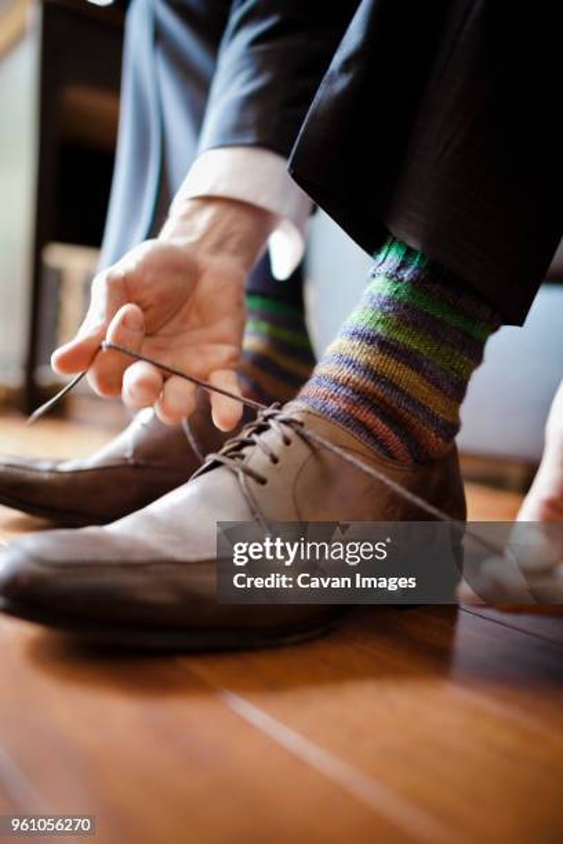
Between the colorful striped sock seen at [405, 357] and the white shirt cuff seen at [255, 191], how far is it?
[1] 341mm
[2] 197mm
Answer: [2] 197mm
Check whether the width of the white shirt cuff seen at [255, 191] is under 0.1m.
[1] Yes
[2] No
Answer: [1] Yes
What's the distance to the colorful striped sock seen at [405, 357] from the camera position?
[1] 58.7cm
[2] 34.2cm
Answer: [1] 58.7cm
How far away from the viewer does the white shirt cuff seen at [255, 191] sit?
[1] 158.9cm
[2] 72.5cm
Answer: [2] 72.5cm
